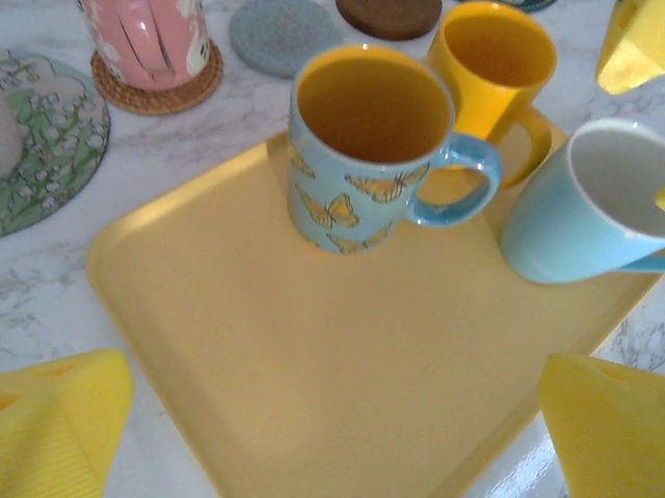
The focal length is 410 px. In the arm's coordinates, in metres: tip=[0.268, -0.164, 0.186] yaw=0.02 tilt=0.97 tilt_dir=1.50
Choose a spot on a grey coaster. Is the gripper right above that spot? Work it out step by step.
Grey coaster: at (284, 33)
Where the gripper would land: (299, 413)
Gap right in the picture ≈ -0.029 m
Gap up in the picture ≈ 0.328 m
Picture right, in the arm's axes = (cos(yaw), sin(yaw)) = (cos(0.02), sin(0.02)) = (1.000, 0.020)
Picture up, in the arm's axes = (-sin(yaw), cos(yaw)) = (-0.020, 1.000)
Move = gap right × picture right + gap up × picture up = -0.029 × (1.000, 0.020) + 0.328 × (-0.020, 1.000) = (-0.036, 0.327) m
Goal = tip + move = (0.268, -0.164) + (-0.036, 0.327) = (0.232, 0.163) m
Distance to move = √((-0.036)² + 0.327²) = 0.329 m
Lined up (within 0.02 m)? 0.329 ≥ 0.02, so no
